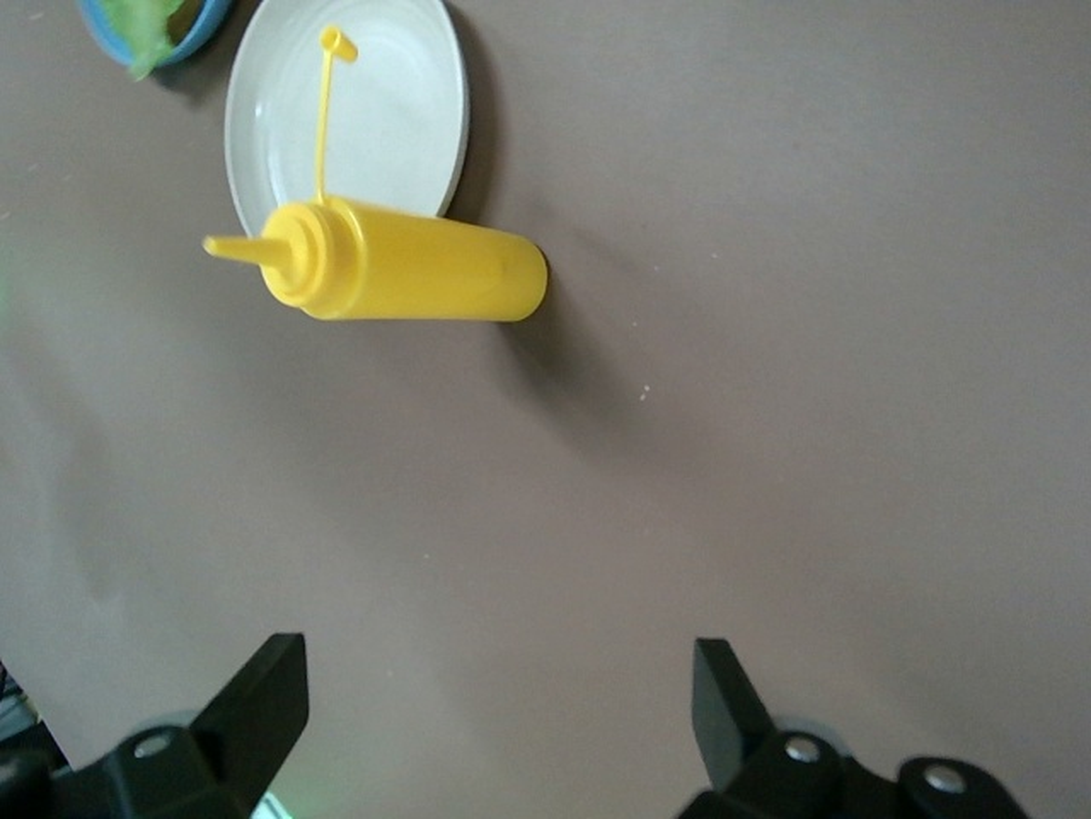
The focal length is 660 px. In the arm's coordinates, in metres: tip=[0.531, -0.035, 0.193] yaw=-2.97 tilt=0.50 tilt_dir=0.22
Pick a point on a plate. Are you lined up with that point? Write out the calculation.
Plate: pixel (399, 101)
Spot straight below the gripper: (705, 484)
Gap right in the picture ≈ -0.189 m
Gap up in the picture ≈ 0.211 m
Picture right, in the arm's axes = (cos(yaw), sin(yaw)) = (cos(-2.97), sin(-2.97)) = (-0.985, -0.171)
Picture up, in the arm's axes = (-sin(yaw), cos(yaw)) = (0.171, -0.985)
Move = gap right · picture right + gap up · picture up = -0.189 · (-0.985, -0.171) + 0.211 · (0.171, -0.985) = (0.222, -0.176) m
Target = tip + move = (0.531, -0.035) + (0.222, -0.176) = (0.753, -0.211) m
Length of the move = √(0.222² + (-0.176)²) = 0.283 m
Lined up (within 0.02 m)? 0.283 ≥ 0.02, so no
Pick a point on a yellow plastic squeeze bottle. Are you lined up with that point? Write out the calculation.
Yellow plastic squeeze bottle: pixel (338, 256)
Spot straight below the gripper: (705, 484)
Gap right in the picture ≈ -0.100 m
Gap up in the picture ≈ 0.105 m
Picture right, in the arm's axes = (cos(yaw), sin(yaw)) = (cos(-2.97), sin(-2.97)) = (-0.985, -0.171)
Picture up, in the arm's axes = (-sin(yaw), cos(yaw)) = (0.171, -0.985)
Move = gap right · picture right + gap up · picture up = -0.100 · (-0.985, -0.171) + 0.105 · (0.171, -0.985) = (0.116, -0.086) m
Target = tip + move = (0.531, -0.035) + (0.116, -0.086) = (0.647, -0.121) m
Length of the move = √(0.116² + (-0.086)²) = 0.144 m
Lined up (within 0.02 m)? 0.144 ≥ 0.02, so no
